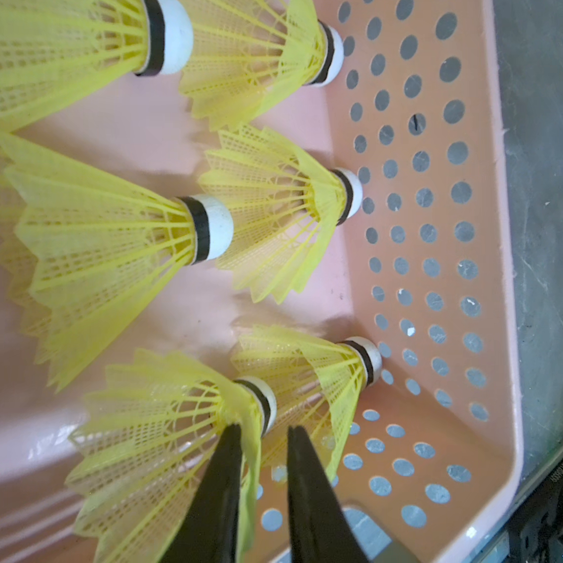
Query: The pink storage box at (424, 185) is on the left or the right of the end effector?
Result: Right.
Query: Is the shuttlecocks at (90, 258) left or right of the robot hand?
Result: Left.
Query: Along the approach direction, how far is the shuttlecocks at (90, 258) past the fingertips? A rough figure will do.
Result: 2 cm.
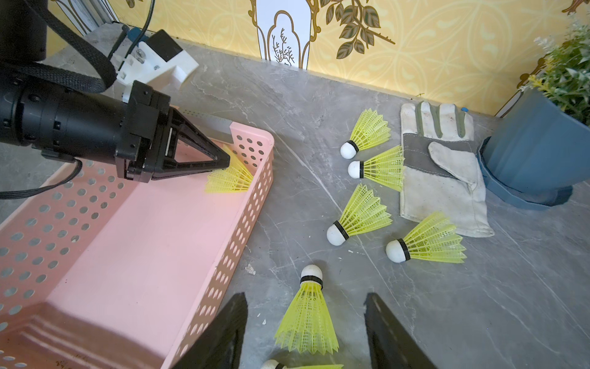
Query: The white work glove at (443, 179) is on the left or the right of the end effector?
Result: Right.
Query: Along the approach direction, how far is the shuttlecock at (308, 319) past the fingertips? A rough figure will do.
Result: 8 cm.
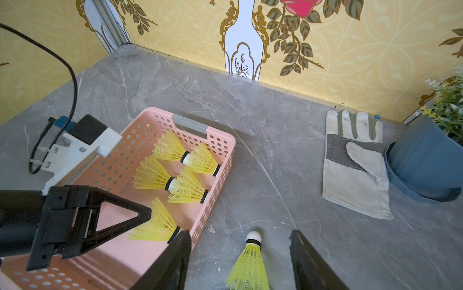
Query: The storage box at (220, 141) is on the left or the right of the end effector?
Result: Left.
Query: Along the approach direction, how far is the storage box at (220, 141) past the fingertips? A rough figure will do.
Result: 22 cm.
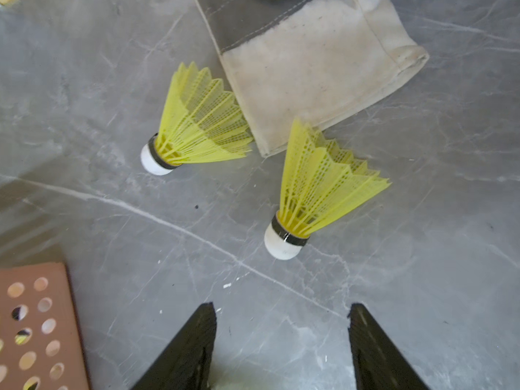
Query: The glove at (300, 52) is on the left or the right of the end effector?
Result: Right.
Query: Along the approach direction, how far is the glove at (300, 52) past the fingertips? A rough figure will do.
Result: 14 cm.
